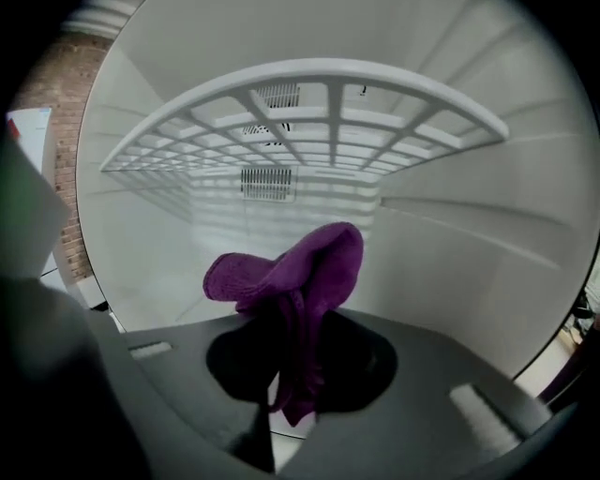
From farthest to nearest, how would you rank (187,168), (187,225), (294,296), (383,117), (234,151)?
(187,225)
(187,168)
(234,151)
(294,296)
(383,117)

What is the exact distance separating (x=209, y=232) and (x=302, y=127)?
251 mm

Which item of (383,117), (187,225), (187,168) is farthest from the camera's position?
(187,225)

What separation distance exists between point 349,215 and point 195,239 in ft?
1.02

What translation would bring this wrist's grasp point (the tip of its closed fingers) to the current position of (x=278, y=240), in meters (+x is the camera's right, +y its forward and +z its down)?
(-0.034, 0.123, -0.047)

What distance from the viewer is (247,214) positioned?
0.23 m

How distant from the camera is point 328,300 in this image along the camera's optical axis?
0.280ft

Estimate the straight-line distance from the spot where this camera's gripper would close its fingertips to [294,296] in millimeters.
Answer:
27

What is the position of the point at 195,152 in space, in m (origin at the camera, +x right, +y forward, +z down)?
(-0.108, 0.108, -0.084)

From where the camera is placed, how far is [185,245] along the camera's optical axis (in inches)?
9.71

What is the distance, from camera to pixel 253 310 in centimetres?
8.1

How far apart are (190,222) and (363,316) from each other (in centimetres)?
33.8

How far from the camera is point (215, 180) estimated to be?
0.23 metres

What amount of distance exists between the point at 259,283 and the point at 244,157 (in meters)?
0.15

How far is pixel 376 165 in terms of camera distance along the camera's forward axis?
125 millimetres

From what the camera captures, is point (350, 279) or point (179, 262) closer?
point (350, 279)

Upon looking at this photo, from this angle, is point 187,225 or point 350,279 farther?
point 187,225

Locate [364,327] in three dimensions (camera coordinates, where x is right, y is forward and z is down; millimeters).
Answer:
(31, 63, 47)

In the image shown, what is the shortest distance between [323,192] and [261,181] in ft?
0.34

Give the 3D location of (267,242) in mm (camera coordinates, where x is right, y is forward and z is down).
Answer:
(-61, 234, 9)

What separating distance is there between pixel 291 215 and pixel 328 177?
0.08 meters

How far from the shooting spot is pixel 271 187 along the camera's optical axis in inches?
8.39

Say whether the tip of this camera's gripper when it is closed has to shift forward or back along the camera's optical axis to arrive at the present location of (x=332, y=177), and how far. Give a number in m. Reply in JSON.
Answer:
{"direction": "forward", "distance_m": 0.084}

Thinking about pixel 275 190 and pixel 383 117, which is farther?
pixel 275 190

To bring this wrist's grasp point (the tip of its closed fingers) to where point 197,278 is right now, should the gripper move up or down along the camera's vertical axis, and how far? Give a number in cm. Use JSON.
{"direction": "down", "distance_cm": 3.8}

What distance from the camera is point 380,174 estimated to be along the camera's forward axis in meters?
0.17

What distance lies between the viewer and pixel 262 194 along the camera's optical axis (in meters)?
0.22
